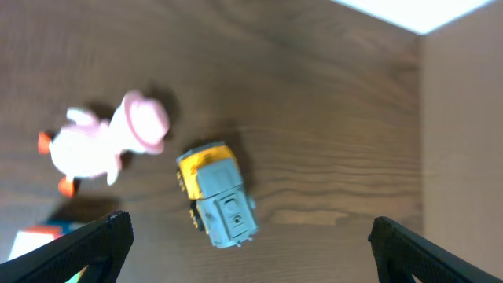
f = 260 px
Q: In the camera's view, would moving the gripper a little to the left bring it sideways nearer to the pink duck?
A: Yes
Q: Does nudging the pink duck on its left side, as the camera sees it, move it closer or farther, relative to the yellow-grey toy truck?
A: Closer
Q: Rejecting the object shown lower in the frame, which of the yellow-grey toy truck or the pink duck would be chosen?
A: The pink duck
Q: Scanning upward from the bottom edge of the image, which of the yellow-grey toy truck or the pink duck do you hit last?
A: The pink duck
